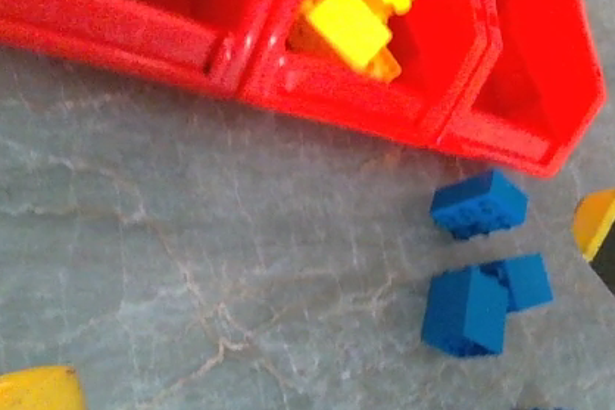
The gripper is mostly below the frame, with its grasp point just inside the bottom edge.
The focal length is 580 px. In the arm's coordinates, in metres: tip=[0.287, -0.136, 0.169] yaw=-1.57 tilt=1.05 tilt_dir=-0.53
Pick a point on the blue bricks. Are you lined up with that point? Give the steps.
Blue bricks: pixel (480, 303)
Going straight down, the gripper lands at: (75, 406)
Offset right in the picture ≈ 0.188 m
Offset up in the picture ≈ 0.053 m
Picture right, in the arm's axes = (cos(yaw), sin(yaw)) = (cos(-1.57), sin(-1.57)) = (0.001, -1.000)
Picture up, in the arm's axes = (-sin(yaw), cos(yaw)) = (1.000, 0.001)
Move = offset right × picture right + offset up × picture up = 0.188 × (0.001, -1.000) + 0.053 × (1.000, 0.001) = (0.053, -0.188) m
Goal = tip + move = (0.287, -0.136) + (0.053, -0.188) = (0.340, -0.324) m
Distance to move = √(0.053² + (-0.188)²) = 0.195 m
Lined up (within 0.02 m)? 0.195 ≥ 0.02, so no
